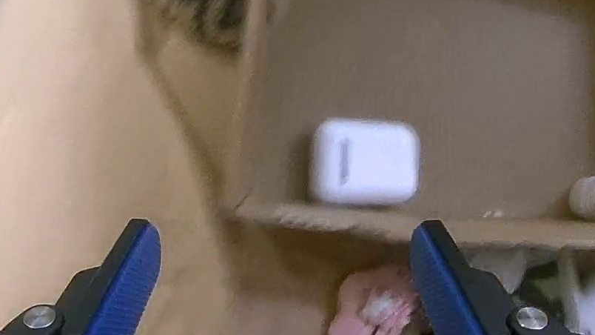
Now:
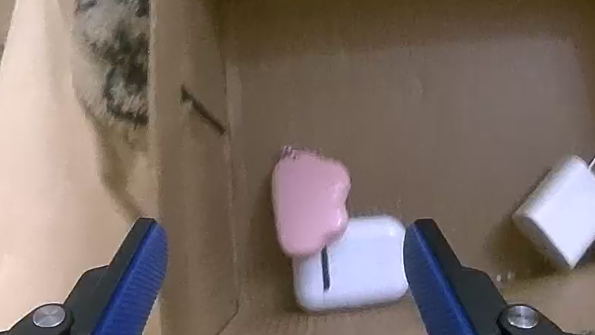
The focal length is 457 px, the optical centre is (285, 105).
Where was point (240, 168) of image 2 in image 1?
[276, 59]
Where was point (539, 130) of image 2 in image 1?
[539, 93]
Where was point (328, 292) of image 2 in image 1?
[343, 185]
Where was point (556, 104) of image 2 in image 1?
[558, 76]
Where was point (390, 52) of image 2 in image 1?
out of view
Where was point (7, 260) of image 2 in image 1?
[13, 112]
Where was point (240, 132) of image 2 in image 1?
[283, 26]
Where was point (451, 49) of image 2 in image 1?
[479, 4]
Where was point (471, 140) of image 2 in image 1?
[482, 85]
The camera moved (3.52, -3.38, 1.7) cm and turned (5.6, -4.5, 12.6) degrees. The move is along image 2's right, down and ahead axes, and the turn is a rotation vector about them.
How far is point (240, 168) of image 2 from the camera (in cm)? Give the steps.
Same point in image 1: (276, 59)
Lens distortion: small
Without the rotation = (276, 59) rotated by (-5.6, 4.5, -12.6) degrees = (307, 103)
Parallax in x = 307 - 240 = 67 px
Pixels from centre = 307 - 285 = 22 px
Depth = (focal length × move right - pixels from centre × move ahead) / parallax = (457 × 3.52 - 22 × 1.7) / 67 = (1608.64 - 37.4) / 67 = 1571.24 / 67 = 23.5 cm
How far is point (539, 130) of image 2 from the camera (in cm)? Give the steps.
Same point in image 1: (539, 93)
Lens distortion: too large to triangulate
Depth by eye ≈ 22.4 cm
